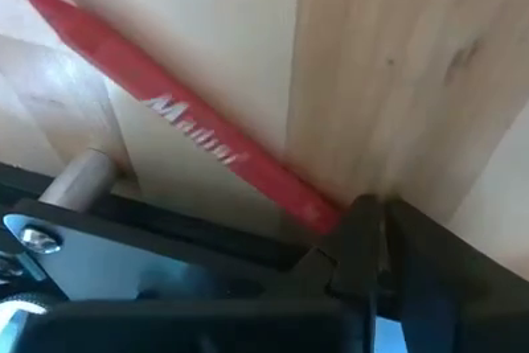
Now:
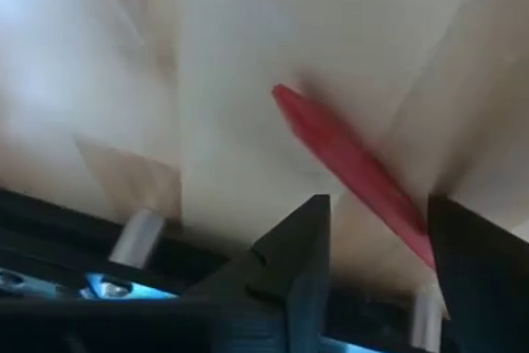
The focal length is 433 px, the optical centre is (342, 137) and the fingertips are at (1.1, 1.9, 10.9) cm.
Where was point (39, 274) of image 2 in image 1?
out of view
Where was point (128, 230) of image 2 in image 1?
[69, 170]
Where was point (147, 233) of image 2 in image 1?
[91, 174]
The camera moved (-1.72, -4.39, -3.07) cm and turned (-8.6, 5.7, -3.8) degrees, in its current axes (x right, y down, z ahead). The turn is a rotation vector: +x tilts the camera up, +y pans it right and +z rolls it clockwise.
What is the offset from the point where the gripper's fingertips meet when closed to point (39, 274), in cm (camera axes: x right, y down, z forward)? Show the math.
Same point in image 1: out of view, so can't triangulate
Depth by eye ~ 14.8 cm
Right of the camera ~ -10.5 cm
Down from the camera ~ 4.8 cm
Offset = (right, down, depth) - fingertips = (-10.5, 4.8, 14.8) - (1.1, 1.9, 10.9) = (-11.6, 2.9, 3.9) cm
Is that point where the fingertips would close? no
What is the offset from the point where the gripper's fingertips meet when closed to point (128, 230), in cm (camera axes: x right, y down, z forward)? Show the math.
Same point in image 1: (69, 170)
Lens distortion: small
Without the rotation = (69, 170) rotated by (8.6, -5.7, 3.8) degrees = (4, 84)
Shift in y = 84 - 230 = -146 px
Pixels from centre = 84 - 137 = -53 px
Depth = (focal length * move down - pixels from centre * move ahead) / shift = (433 * (-4.39) - (-53) * (-3.07)) / (-146) = (-1900.87 - 162.71) / (-146) = -2063.58 / (-146) = 14.1 cm
Right of the camera = (x - centre x) * depth / focal length = (128 - 342) * 14.1 / 433 = -7.0 cm
Down from the camera = (y - centre y) * depth / focal length = (230 - 137) * 14.1 / 433 = 3.0 cm
Offset = (right, down, depth) - fingertips = (-7.0, 3.0, 14.1) - (1.1, 1.9, 10.9) = (-8.1, 1.1, 3.2) cm
Is that point where the fingertips would close? no
